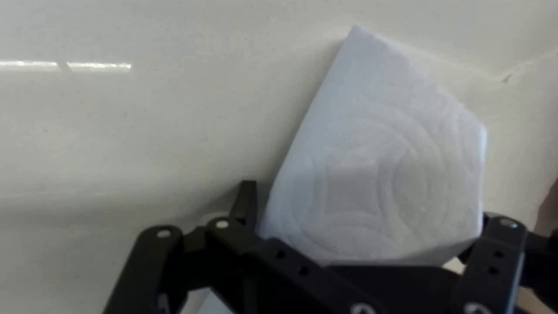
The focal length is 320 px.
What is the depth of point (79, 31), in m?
0.112
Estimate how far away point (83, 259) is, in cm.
14.5
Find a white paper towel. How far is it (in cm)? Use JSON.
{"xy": [375, 197], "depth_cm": 12.7}
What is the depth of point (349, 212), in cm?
12.8
